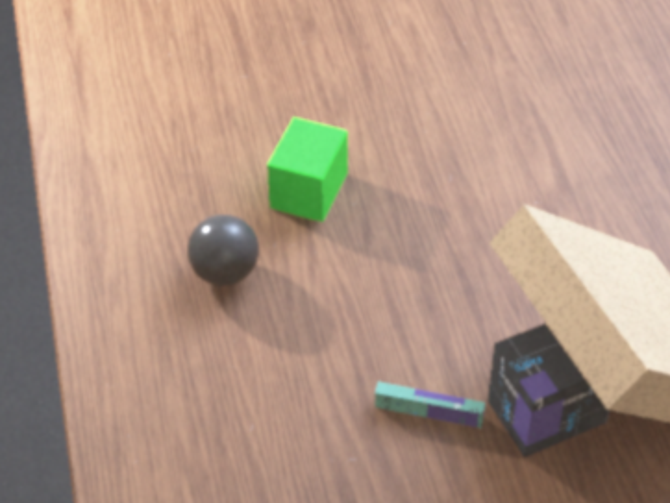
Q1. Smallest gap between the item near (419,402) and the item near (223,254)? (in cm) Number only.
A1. 12.1

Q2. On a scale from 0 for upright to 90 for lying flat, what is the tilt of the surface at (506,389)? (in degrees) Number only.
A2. 0

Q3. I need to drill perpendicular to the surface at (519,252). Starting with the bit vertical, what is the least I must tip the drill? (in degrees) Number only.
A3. 48

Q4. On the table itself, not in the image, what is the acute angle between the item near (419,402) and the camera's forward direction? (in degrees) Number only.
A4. 75

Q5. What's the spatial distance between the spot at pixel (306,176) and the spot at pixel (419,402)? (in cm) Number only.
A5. 18.6

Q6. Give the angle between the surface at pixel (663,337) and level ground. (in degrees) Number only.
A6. 42

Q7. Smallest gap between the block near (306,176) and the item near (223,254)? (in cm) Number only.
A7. 4.2

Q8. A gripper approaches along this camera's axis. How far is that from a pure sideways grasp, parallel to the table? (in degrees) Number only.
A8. 49

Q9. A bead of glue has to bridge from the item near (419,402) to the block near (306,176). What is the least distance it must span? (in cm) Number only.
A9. 15.4

